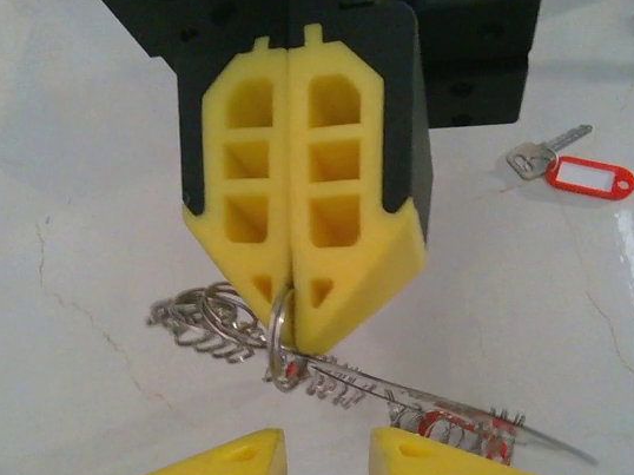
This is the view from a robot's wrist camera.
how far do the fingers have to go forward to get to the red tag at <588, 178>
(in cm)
Approx. 20.4 cm.

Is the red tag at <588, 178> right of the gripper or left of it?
For the red tag at <588, 178>, it's right.

